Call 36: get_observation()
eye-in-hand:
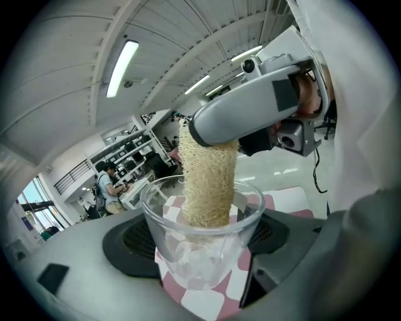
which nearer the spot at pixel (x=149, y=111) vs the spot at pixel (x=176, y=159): The spot at pixel (x=176, y=159).
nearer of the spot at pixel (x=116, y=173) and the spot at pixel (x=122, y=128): The spot at pixel (x=116, y=173).
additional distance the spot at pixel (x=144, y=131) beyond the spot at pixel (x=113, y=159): 106 centimeters.
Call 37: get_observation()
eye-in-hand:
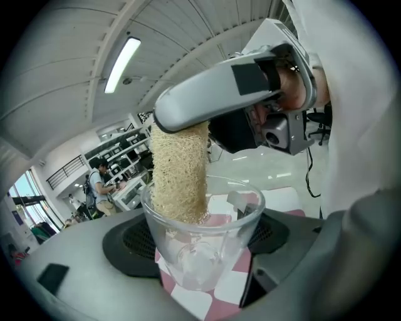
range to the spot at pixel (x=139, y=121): 295 centimeters.
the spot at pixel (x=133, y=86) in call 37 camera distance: 184 centimeters.
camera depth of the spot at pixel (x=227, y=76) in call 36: 431 centimeters.
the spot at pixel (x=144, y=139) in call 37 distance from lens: 264 centimeters.
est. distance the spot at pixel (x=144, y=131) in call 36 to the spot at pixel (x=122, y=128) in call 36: 665 centimeters.
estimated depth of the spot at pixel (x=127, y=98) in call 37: 216 centimeters.
